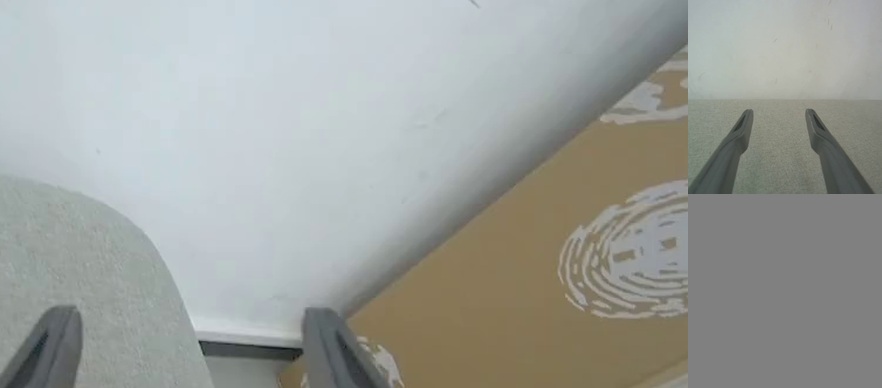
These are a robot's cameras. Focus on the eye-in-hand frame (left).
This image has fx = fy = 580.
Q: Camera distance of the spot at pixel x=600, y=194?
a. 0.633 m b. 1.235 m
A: a
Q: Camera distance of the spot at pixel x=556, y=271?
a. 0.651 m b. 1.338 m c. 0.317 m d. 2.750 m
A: a
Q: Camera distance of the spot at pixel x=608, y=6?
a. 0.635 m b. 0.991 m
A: a
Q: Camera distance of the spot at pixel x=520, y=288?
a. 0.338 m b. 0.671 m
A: b
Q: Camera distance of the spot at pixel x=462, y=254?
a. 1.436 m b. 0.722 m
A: b
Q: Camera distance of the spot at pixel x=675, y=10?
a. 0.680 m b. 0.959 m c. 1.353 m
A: a
